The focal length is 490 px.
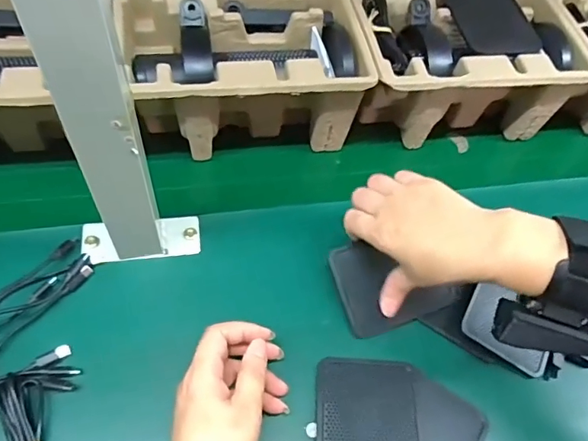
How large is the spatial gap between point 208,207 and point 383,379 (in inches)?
10.28

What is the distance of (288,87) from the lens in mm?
427

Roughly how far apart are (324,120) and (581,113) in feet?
1.095

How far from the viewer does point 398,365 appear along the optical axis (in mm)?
394

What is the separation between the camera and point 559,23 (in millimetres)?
525

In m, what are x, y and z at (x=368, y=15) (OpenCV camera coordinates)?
(0.074, -0.203, 0.491)

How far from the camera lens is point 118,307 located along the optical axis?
16.05 inches

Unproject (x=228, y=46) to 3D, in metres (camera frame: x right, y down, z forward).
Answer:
(-0.065, -0.174, 0.497)

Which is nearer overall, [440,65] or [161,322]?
[161,322]

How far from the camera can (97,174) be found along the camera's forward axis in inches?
12.96

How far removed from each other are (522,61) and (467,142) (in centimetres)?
10.7

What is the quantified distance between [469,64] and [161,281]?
34.6 centimetres

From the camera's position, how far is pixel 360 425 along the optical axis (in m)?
0.365

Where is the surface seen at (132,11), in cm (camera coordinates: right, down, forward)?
(-15.2, -19.7, 47.1)

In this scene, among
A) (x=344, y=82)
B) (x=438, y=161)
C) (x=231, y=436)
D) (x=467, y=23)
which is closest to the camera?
(x=231, y=436)

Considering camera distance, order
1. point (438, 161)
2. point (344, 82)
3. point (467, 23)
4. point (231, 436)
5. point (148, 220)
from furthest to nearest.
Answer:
1. point (438, 161)
2. point (467, 23)
3. point (344, 82)
4. point (148, 220)
5. point (231, 436)

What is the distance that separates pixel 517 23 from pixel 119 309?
1.568 feet

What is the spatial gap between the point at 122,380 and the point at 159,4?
1.122ft

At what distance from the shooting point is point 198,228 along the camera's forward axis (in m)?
0.448

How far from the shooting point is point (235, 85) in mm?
421

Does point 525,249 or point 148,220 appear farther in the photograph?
point 148,220

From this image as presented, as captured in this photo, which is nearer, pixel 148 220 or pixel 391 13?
pixel 148 220

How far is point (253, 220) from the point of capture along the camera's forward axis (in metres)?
0.469
